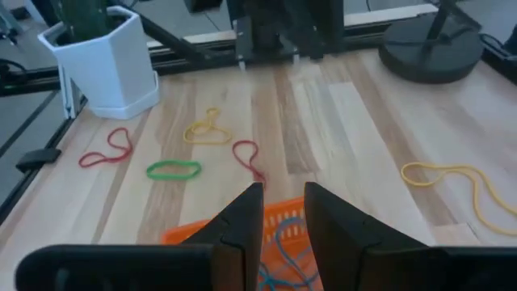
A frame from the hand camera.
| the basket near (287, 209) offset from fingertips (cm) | right 1.5, down 8.1, forward 10.8 |
